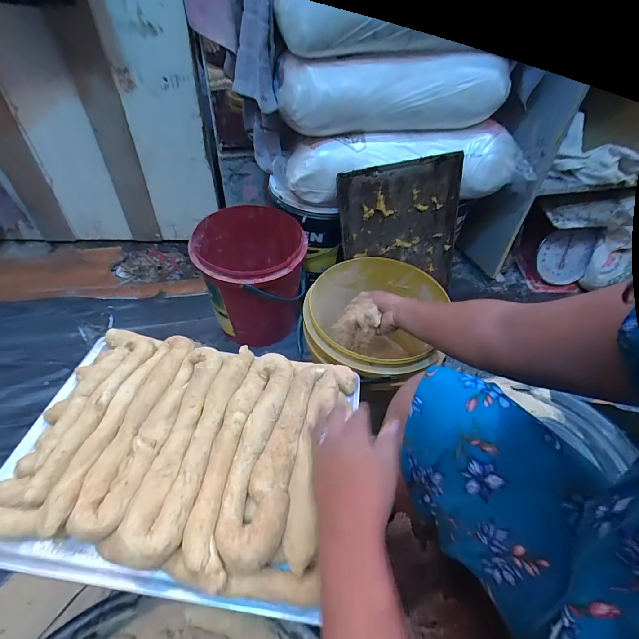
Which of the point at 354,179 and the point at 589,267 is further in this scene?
the point at 589,267

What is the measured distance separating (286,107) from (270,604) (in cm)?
85.0

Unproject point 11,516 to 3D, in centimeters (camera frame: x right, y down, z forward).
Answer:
(-34.5, 22.1, 38.6)

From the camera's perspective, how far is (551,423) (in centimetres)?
86.6

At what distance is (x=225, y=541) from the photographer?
37.2 cm

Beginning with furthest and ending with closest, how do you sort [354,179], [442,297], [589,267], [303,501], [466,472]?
[589,267] → [354,179] → [442,297] → [303,501] → [466,472]

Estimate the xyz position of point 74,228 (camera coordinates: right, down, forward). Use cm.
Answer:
(-88.2, -32.8, 124.7)

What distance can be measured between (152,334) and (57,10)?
0.790 metres

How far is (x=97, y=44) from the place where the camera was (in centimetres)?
86.3

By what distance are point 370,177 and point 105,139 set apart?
82.0 centimetres

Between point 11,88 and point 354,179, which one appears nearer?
point 354,179

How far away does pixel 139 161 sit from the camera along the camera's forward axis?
110.4 cm

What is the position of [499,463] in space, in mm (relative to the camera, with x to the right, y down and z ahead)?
(182, 146, 351)

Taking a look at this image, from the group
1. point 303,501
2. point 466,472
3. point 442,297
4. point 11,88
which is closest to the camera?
point 466,472

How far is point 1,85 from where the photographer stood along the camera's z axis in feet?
3.044

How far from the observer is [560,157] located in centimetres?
93.6

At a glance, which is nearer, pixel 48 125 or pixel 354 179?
pixel 354 179

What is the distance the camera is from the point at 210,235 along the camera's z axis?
3.077ft

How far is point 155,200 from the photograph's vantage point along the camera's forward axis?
1.211m

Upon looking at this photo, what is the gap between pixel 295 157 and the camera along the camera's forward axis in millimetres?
815

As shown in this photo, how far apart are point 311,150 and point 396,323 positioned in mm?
460

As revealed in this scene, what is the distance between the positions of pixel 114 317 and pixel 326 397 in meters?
0.855

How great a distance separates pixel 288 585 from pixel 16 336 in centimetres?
102.8
